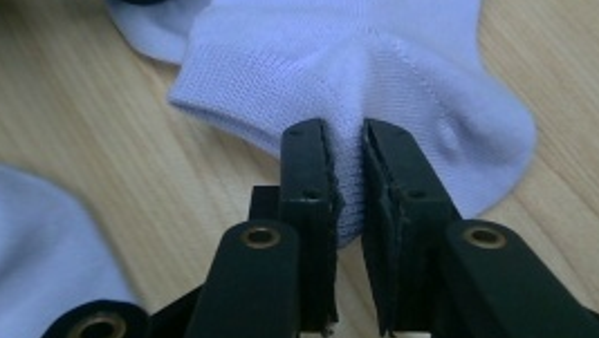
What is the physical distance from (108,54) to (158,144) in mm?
35

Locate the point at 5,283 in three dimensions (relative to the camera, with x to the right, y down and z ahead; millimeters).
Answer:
(-71, 27, 119)

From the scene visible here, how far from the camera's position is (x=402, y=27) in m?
0.10

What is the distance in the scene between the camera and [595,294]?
113 mm

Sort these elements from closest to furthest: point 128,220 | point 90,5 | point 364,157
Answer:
point 364,157, point 128,220, point 90,5

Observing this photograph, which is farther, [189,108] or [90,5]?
[90,5]

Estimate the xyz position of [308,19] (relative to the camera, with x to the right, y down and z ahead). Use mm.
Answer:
(2, -31, 98)

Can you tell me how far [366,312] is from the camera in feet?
0.38

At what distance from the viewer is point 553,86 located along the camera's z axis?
0.13 m

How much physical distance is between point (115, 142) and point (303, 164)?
71mm

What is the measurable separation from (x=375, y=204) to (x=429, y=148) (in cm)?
2.2

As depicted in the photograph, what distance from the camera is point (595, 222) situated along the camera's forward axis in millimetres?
118

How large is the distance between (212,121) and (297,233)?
0.04m

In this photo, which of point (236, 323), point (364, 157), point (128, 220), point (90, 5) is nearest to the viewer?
point (236, 323)

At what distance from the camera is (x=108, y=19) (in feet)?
0.48

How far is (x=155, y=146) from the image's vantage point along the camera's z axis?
13.2cm

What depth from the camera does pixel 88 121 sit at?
0.444 feet

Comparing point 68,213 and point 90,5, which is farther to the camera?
point 90,5

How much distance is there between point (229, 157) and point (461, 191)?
0.196ft

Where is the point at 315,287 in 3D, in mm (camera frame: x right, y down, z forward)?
(2, 18, 78)

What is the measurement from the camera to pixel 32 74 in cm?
14.2

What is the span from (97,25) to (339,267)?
0.10m

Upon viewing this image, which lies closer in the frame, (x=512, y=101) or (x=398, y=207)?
(x=398, y=207)
